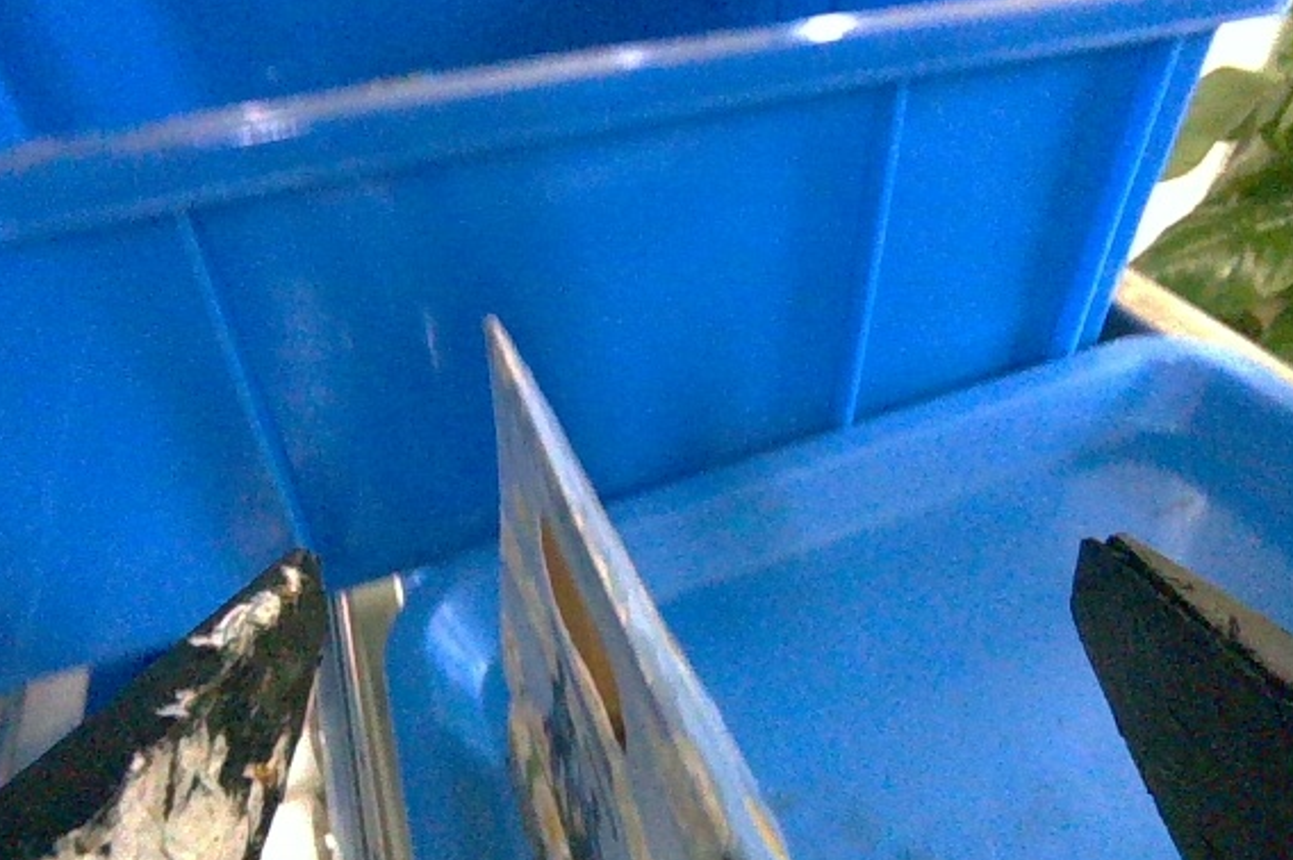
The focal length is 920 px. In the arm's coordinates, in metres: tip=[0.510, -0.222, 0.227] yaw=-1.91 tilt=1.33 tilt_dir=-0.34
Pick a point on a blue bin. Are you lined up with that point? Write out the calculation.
Blue bin: pixel (784, 144)
Going straight down, the gripper lands at: (708, 673)
Offset right in the image ≈ 0.034 m
Offset up in the image ≈ 0.168 m
Image right, in the arm's axes = (cos(yaw), sin(yaw)) = (cos(-1.91), sin(-1.91)) = (-0.333, -0.943)
Image up, in the arm's axes = (-sin(yaw), cos(yaw)) = (0.943, -0.333)
Move = offset right * image right + offset up * image up = 0.034 * (-0.333, -0.943) + 0.168 * (0.943, -0.333) = (0.147, -0.088) m
Target = tip + move = (0.510, -0.222) + (0.147, -0.088) = (0.657, -0.310) m
Length of the move = sqrt(0.147^2 + (-0.088)^2) = 0.171 m
Lined up (within 0.02 m)? 0.171 >= 0.02, so no
